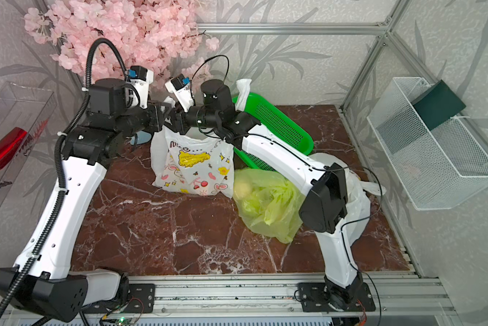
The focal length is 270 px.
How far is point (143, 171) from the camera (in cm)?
102.0
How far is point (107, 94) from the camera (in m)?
0.481
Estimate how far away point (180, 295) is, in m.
0.765
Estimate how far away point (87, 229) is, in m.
0.880
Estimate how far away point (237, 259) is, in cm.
82.2
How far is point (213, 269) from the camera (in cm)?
80.0
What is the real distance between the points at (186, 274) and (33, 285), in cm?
51.4
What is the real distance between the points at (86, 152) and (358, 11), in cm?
99.0
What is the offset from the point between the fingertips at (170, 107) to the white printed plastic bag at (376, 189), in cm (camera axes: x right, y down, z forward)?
66.7, 25.9, 20.9
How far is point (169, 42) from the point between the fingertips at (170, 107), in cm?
19.7
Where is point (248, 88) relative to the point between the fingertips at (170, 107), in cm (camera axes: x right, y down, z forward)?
21.1, -5.9, 6.0
